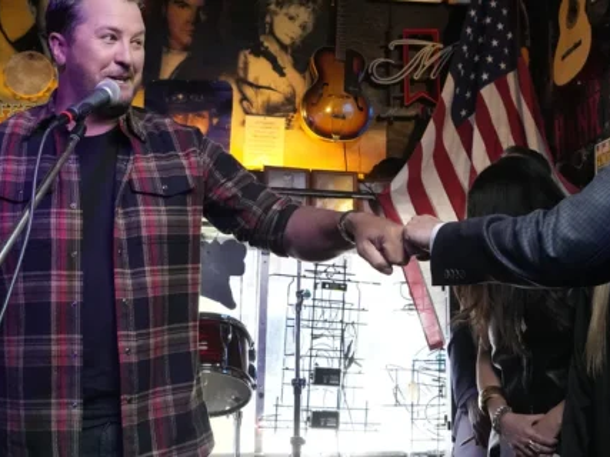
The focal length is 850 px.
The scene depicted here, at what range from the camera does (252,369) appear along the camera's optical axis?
545cm

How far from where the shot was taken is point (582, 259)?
1590 millimetres

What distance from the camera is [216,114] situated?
6.37m

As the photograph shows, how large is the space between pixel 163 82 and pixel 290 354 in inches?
89.4

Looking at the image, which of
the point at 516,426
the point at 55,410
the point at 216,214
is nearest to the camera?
the point at 55,410

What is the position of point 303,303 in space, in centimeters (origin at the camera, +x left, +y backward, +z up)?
(1, -647, -57)

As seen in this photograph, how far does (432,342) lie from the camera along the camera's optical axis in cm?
526

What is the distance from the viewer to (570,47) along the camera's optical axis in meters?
4.96

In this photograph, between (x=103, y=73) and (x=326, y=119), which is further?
(x=326, y=119)

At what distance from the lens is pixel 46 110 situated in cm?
217

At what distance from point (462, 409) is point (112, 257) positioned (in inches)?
117

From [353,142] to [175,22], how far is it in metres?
1.62

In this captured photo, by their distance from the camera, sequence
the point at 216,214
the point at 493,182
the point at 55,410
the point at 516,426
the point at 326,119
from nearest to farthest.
the point at 55,410 < the point at 216,214 < the point at 516,426 < the point at 493,182 < the point at 326,119

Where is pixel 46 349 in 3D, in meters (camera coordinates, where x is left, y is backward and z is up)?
(0.55, -1.84, -0.26)

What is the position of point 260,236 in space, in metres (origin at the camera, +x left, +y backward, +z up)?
(0.11, -2.12, -0.02)

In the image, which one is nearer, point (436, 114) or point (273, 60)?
point (436, 114)

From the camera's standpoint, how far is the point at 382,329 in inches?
261

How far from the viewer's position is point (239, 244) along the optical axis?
6.40 meters

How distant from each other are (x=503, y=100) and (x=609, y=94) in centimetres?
79

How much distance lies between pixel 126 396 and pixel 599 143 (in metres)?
3.52

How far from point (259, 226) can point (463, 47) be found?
366 centimetres

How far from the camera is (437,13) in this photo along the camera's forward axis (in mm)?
6680

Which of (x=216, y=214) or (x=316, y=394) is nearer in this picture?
(x=216, y=214)
